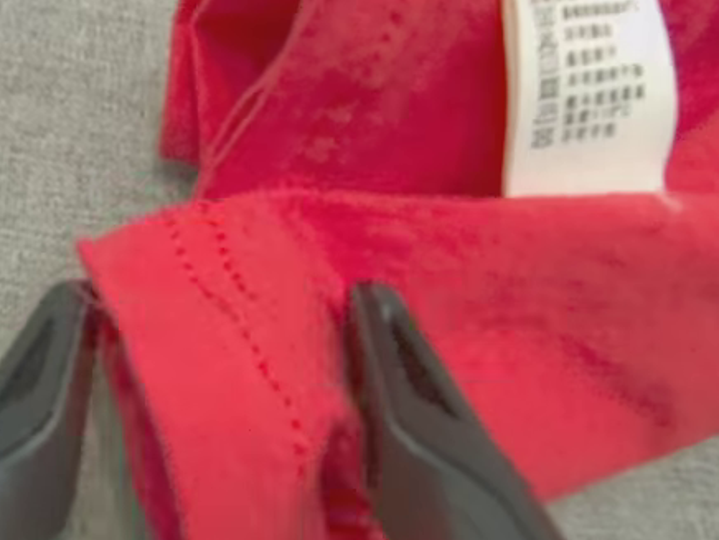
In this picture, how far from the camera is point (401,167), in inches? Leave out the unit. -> 4.6
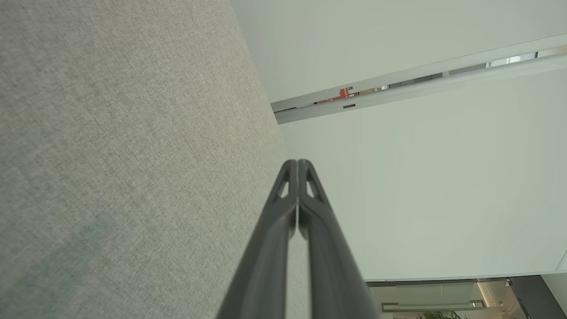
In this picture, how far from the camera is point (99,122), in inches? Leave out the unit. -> 5.4
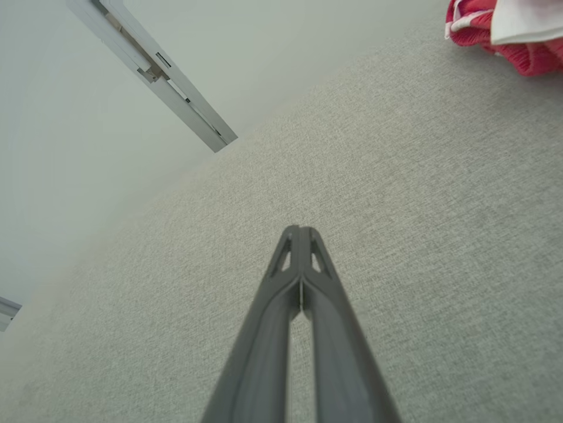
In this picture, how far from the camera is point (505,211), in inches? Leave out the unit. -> 5.5
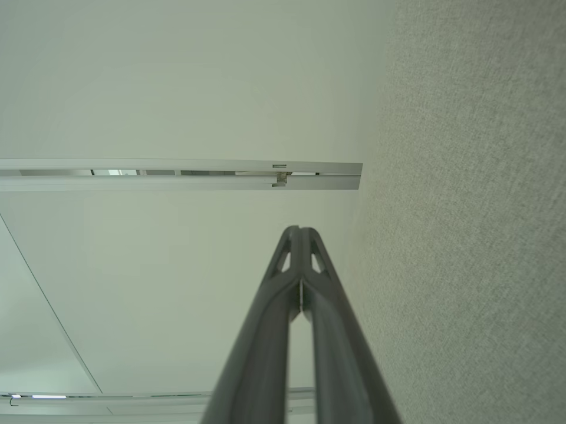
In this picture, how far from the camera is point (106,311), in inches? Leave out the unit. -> 34.5
